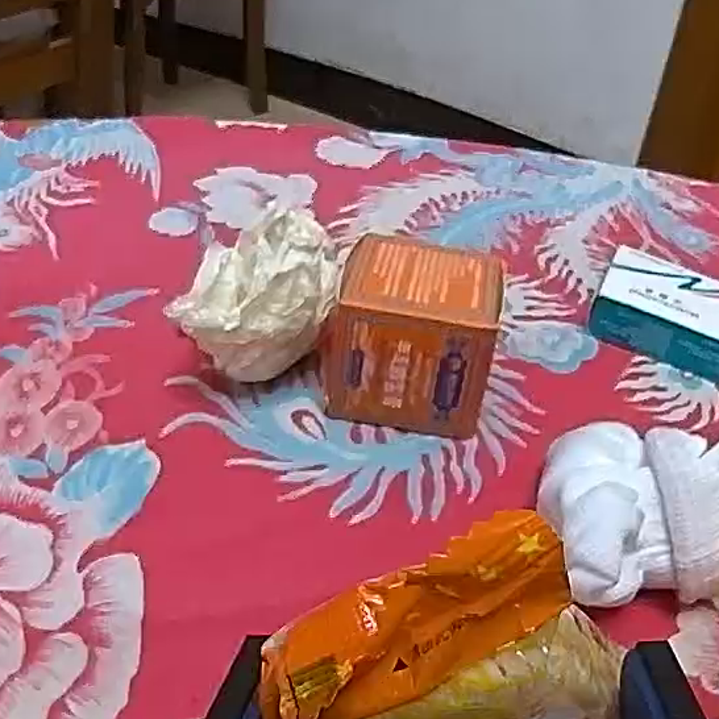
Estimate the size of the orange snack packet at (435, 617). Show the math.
True span ≈ 4.5 cm
Endpoints: (261, 707), (561, 553)
Span in pixels = √((561 - 261)² + (707 - 553)²) = 337 px
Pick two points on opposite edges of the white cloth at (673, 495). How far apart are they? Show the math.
True span ≈ 4.9 cm
Endpoints: (662, 426), (690, 602)
Span in pixels = √((690 - 662)² + (602 - 426)²) = 178 px
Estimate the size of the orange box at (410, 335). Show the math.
True span ≈ 5.9 cm
Endpoints: (393, 425), (428, 244)
Span in pixels = √((428 - 393)² + (425 - 244)²) = 184 px
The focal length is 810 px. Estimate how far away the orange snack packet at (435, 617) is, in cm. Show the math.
Distance from the camera = focal length · true span / span in pixels = 810 · 4.5 / 337 = 10.8 cm
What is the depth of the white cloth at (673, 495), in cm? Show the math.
Distance from the camera = focal length · true span / span in pixels = 810 · 4.9 / 178 = 22.3 cm
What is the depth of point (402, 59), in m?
1.68
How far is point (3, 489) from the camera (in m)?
0.21
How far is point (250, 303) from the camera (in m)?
0.23
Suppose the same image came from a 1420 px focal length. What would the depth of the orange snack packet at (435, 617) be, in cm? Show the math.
Distance from the camera = focal length · true span / span in pixels = 1420 · 4.5 / 337 = 19.0 cm
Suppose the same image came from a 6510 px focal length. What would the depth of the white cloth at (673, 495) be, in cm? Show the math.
Distance from the camera = focal length · true span / span in pixels = 6510 · 4.9 / 178 = 179.2 cm
